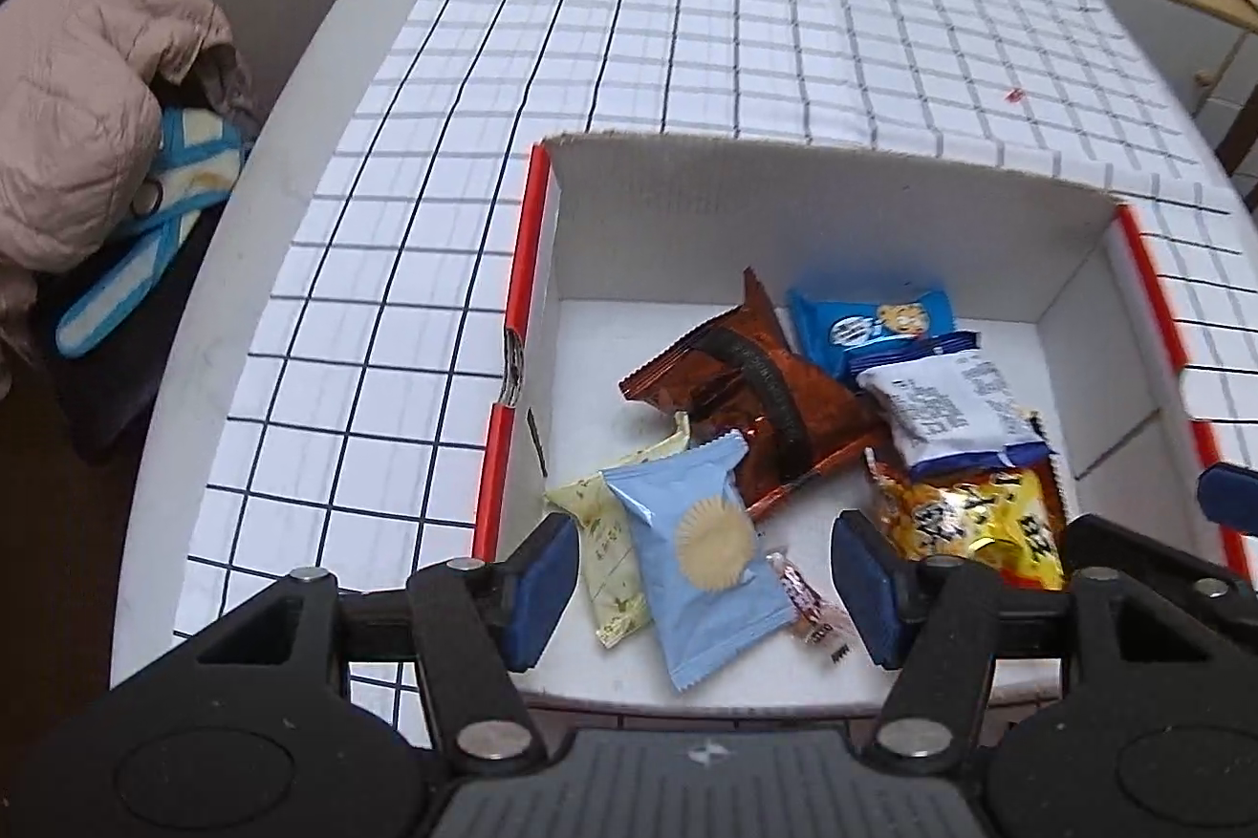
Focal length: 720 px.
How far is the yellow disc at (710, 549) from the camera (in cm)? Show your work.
Actual size ≈ 3.4 cm
Edge pixels: (693, 584), (735, 503)
Size in the image = √((735 − 693)² + (584 − 503)²) = 91 px
Distance from the camera = focal length × actual size / size in the image = 720 × 3.4 / 91 = 26.9 cm
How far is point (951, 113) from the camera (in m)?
0.489
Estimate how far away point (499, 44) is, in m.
0.479
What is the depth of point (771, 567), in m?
0.279
